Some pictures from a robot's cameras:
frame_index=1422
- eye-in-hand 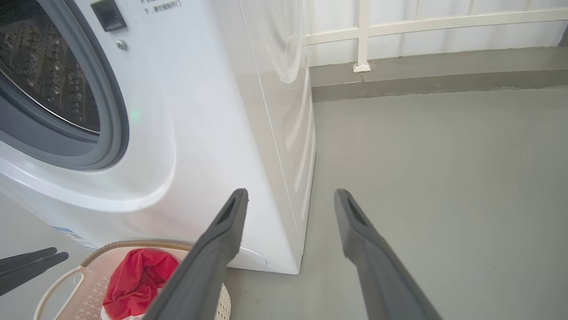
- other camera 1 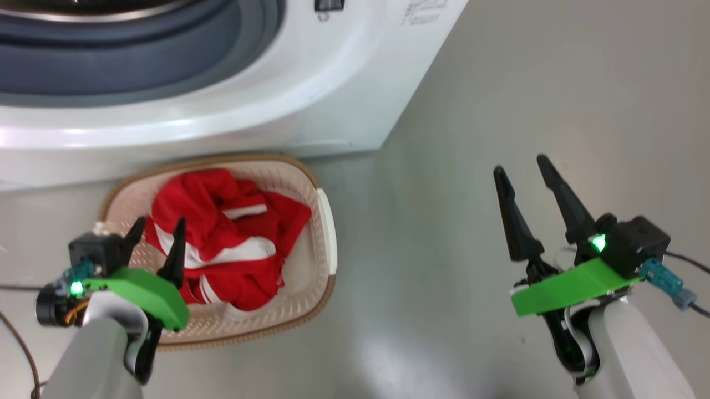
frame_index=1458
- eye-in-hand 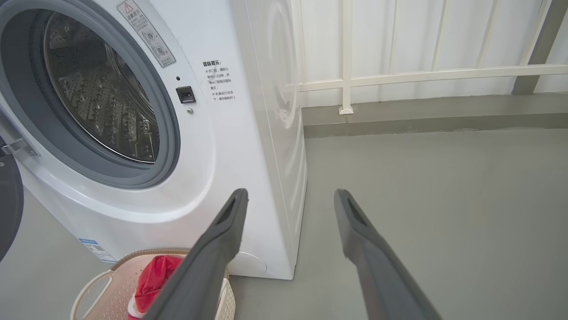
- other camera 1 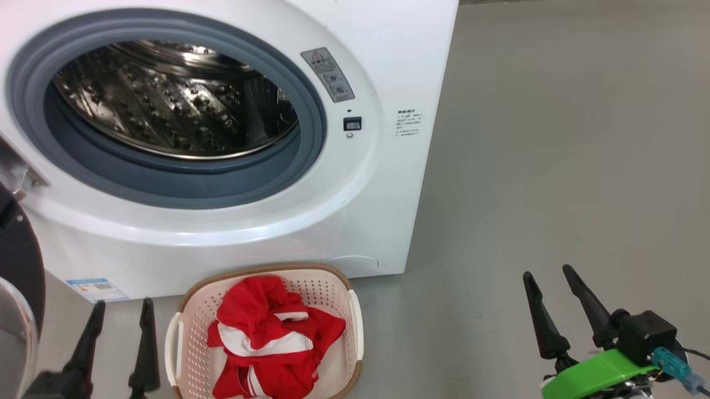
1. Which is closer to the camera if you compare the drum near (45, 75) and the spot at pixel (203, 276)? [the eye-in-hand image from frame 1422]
the spot at pixel (203, 276)
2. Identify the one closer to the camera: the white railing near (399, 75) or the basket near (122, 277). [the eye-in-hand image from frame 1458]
the basket
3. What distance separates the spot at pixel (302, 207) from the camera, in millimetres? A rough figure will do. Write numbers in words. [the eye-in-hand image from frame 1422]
four hundred sixty-two millimetres
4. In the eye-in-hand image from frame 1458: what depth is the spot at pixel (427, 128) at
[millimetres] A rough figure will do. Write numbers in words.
one thousand eleven millimetres
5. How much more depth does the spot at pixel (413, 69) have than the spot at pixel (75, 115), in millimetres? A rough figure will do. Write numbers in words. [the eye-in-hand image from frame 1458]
five hundred seventy-one millimetres
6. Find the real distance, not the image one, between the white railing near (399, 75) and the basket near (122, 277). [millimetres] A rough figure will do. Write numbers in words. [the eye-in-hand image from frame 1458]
one thousand two hundred ninety-six millimetres
